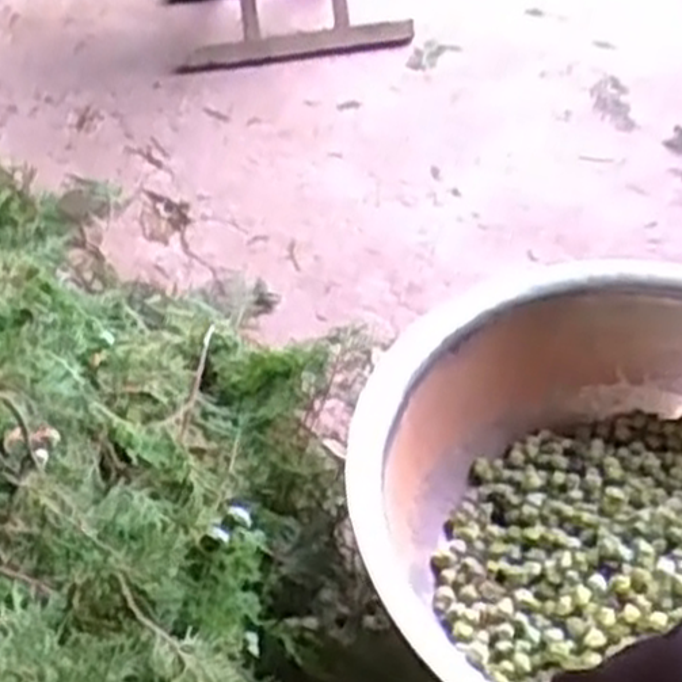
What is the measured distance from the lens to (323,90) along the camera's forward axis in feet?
4.319

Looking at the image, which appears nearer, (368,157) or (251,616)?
(251,616)

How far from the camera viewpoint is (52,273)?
982 millimetres

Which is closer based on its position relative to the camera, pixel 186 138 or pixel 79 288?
pixel 79 288

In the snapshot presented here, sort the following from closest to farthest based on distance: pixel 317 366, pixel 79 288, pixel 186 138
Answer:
1. pixel 317 366
2. pixel 79 288
3. pixel 186 138

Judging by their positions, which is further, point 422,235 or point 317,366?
point 422,235

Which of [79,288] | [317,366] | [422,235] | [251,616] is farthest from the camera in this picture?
[422,235]

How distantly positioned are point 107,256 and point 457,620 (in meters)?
0.548

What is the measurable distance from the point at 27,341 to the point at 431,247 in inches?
18.58

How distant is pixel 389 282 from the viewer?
108.2cm

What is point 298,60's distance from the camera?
1.379 meters

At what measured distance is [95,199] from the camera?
3.783 ft

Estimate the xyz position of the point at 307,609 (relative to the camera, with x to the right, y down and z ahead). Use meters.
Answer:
(-0.025, 0.197, 0.773)

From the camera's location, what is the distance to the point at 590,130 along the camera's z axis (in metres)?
1.280

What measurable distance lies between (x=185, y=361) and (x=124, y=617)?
32.7 centimetres

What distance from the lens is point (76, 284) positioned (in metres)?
1.007

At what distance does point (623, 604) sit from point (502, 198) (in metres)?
0.532

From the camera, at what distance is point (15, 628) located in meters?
0.579

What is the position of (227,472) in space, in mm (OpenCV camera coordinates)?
(-91, 105, 831)

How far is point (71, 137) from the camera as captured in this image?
1278 millimetres

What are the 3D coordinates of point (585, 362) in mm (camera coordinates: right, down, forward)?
(207, 18, 914)

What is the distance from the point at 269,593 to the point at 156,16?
38.43 inches

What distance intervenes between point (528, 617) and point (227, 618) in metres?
0.235
